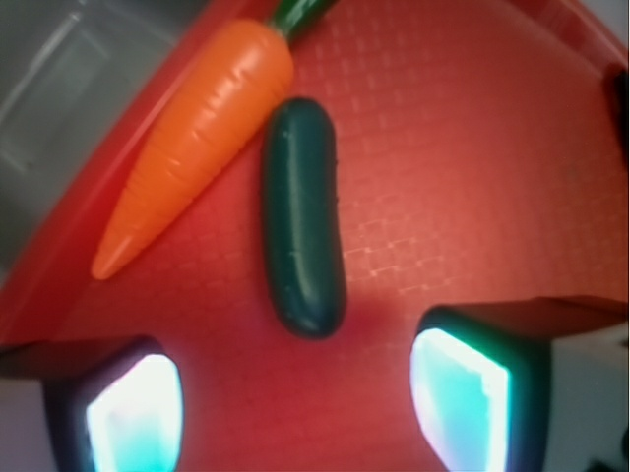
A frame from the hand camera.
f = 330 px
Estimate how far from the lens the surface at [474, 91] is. 12.0cm
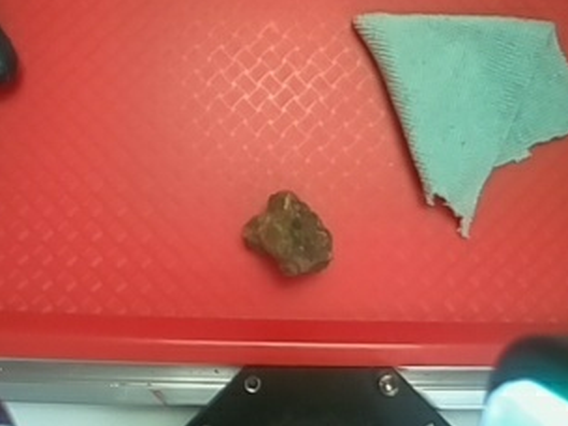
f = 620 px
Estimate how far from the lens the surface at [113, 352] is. 26.8cm
